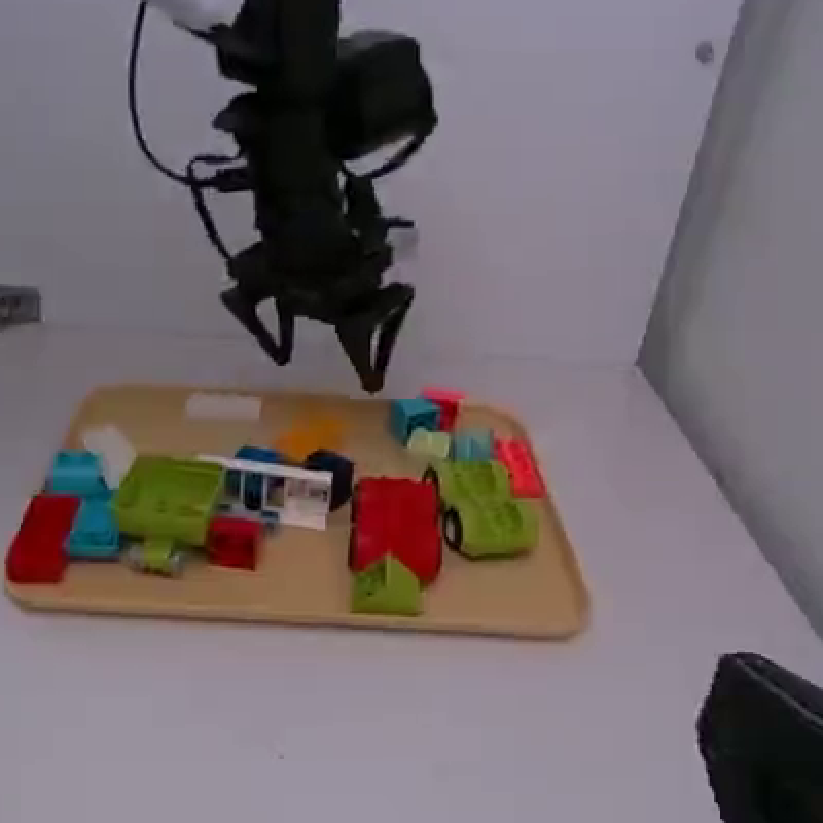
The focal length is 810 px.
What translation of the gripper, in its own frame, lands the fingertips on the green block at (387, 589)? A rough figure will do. Right by 4 centimetres, down by 25 centimetres, forward by 33 centimetres
